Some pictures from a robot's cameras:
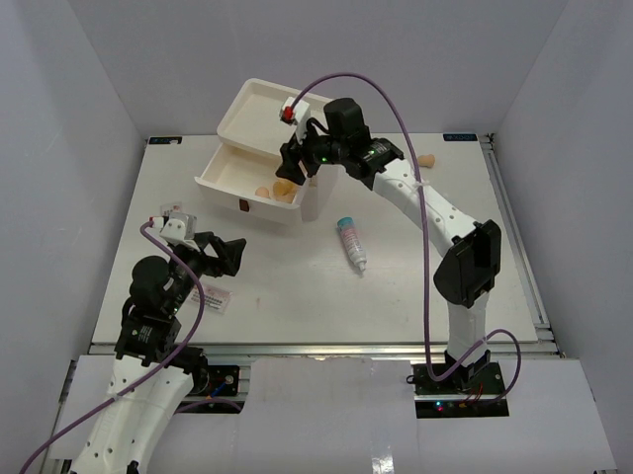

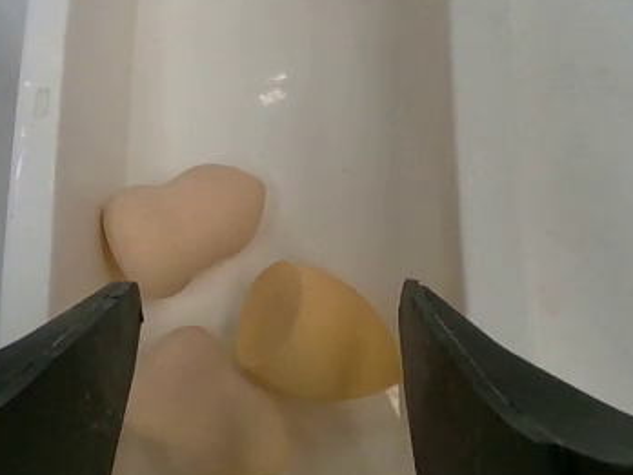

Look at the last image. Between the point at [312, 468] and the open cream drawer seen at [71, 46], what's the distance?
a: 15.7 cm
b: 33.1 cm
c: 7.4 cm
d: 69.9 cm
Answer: a: 15.7 cm
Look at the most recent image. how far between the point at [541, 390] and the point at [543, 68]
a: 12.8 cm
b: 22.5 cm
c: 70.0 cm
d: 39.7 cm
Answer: a: 12.8 cm
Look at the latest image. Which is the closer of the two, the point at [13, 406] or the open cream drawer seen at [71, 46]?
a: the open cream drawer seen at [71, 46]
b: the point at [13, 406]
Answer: b: the point at [13, 406]
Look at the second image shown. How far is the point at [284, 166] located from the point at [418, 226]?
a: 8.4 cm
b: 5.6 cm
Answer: b: 5.6 cm
